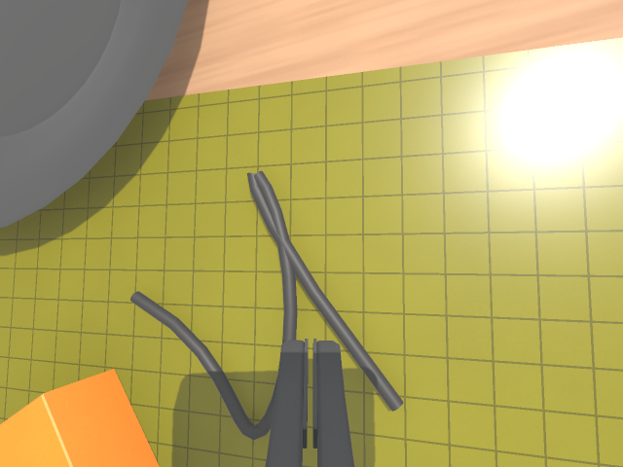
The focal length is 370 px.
Guess how far point x=346, y=264 is from the lens. (in millimetres) Its depth is about 136 mm.
Distance of point x=346, y=264 relative to point x=172, y=428? (in millimetres) I'd say 98 mm.
Judging from the image, how far is point x=489, y=381 from point x=309, y=72? (in millimetres) 130 mm or so.
point x=489, y=381 or point x=172, y=428 nearer to camera Point x=489, y=381 is nearer the lens.
How far is point x=309, y=72 from me, looking through this camera? (in millimetres) 146 mm or so.
Work out how far point x=297, y=196 is from the camera's viewpoint. (in millimetres) About 143 mm from the camera.
Report the point-to-point distance between point x=276, y=137 and point x=297, y=196. (in millimetres) Somewhere around 26 mm.
